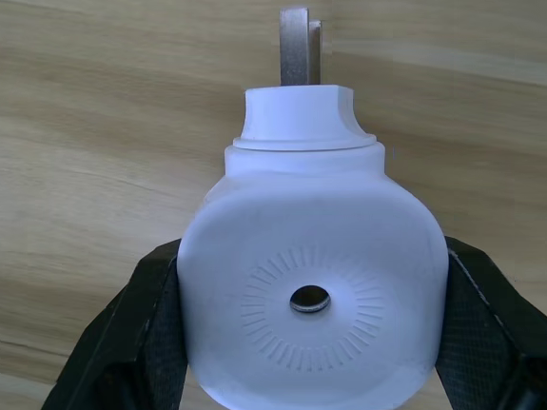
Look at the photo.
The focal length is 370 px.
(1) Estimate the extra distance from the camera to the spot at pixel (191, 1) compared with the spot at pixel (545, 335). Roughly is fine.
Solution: 4 centimeters more distance.
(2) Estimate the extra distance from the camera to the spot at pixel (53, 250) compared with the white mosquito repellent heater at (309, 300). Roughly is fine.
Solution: 5 centimeters more distance.
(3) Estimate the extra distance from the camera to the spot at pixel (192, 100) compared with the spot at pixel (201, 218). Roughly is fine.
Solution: 4 centimeters more distance.
